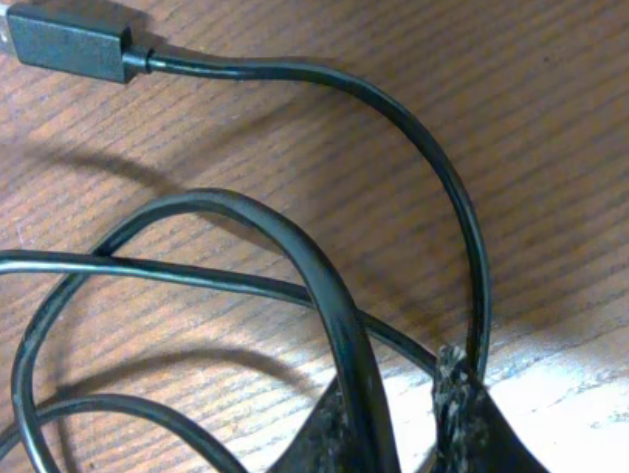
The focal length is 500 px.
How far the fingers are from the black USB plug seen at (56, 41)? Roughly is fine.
The black USB plug seen at (56, 41) is 12 centimetres away.
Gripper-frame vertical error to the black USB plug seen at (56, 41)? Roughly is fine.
In gripper coordinates, the vertical correction needed to align with the black USB plug seen at (56, 41) is 6 centimetres up.
